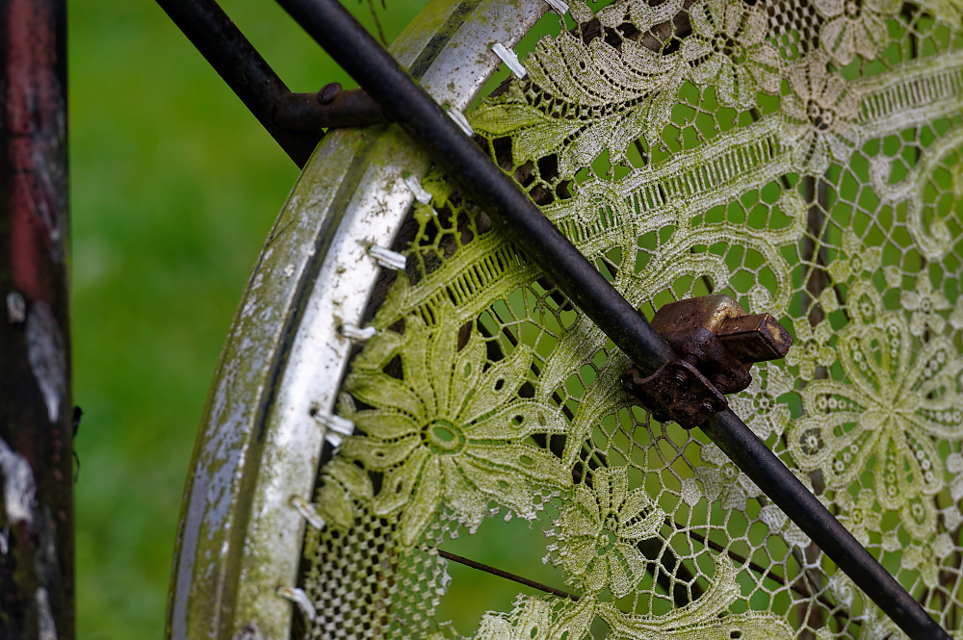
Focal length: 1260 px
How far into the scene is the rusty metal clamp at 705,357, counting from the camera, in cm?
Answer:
40.7
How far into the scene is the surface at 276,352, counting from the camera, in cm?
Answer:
37.1
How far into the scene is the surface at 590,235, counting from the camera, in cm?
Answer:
42.9
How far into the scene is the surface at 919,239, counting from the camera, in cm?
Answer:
54.7
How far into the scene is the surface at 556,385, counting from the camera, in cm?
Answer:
41.4
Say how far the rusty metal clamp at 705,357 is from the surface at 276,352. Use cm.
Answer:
13.8
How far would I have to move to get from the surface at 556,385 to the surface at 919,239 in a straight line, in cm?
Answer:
22.0
